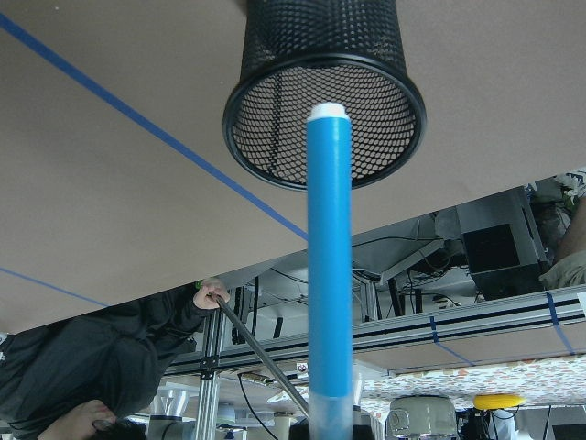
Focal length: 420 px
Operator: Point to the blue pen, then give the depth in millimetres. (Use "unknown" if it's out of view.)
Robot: column 330, row 257, 119mm
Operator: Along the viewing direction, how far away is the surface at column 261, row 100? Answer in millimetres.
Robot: around 229mm
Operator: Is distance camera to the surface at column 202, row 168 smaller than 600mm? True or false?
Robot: true
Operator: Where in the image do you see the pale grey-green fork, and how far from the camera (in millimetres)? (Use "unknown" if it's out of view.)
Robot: unknown
